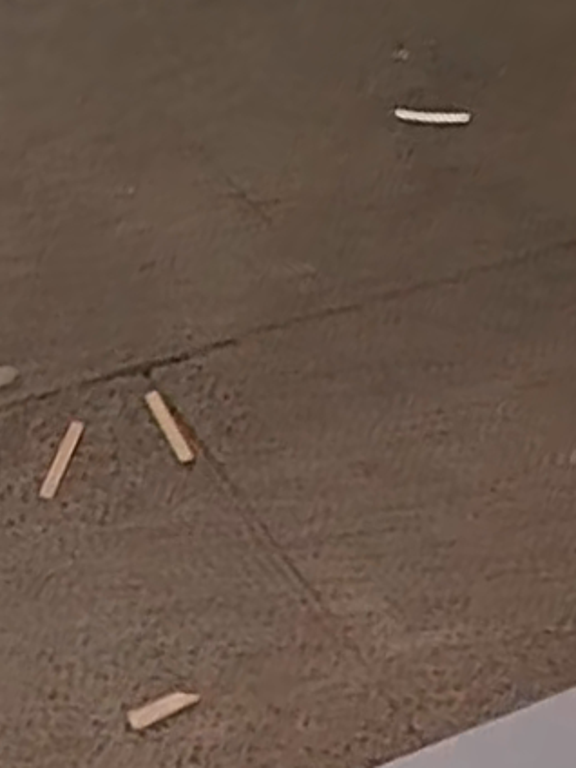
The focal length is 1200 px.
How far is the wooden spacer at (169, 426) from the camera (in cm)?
67.0
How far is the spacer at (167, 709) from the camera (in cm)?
57.8
